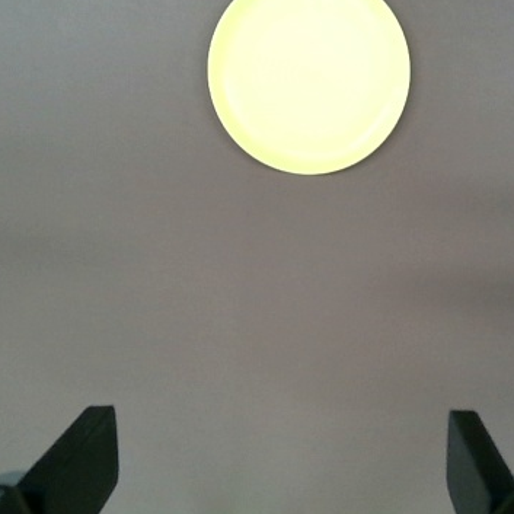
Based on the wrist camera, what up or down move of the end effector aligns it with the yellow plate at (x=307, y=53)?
up by 170 millimeters
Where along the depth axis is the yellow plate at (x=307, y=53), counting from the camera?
519 millimeters
